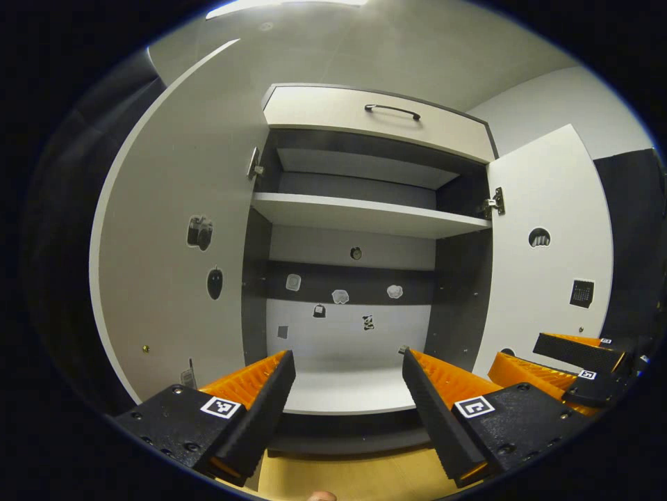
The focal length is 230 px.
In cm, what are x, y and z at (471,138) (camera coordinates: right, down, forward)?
(30.1, -28.8, 36.6)

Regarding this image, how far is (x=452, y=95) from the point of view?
3.095 ft

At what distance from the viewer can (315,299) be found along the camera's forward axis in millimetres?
621

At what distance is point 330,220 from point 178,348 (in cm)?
40.6

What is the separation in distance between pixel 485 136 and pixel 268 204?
1.710ft

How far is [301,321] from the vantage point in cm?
61.3

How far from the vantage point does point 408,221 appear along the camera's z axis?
0.43m

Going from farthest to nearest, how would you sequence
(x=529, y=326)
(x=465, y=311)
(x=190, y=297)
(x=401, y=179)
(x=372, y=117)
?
1. (x=401, y=179)
2. (x=465, y=311)
3. (x=372, y=117)
4. (x=529, y=326)
5. (x=190, y=297)

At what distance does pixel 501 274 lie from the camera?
1.092 feet

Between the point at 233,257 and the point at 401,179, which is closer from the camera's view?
the point at 233,257

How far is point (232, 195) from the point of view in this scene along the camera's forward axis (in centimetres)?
27.5

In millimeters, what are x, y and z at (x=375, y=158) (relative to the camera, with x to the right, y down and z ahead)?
(94, -240, 468)

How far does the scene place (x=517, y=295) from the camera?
0.923ft

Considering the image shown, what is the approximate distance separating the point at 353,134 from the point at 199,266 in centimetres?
35.8

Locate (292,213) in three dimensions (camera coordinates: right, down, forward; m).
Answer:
(-0.085, -0.084, 0.441)

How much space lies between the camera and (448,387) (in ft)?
0.26

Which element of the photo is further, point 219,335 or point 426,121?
point 426,121

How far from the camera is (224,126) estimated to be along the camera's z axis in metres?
0.20

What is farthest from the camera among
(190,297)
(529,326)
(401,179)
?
(401,179)

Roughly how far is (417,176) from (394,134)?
0.21 metres

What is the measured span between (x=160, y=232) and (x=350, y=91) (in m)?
0.47

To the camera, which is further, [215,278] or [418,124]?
[418,124]

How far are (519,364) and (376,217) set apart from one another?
37.5 centimetres
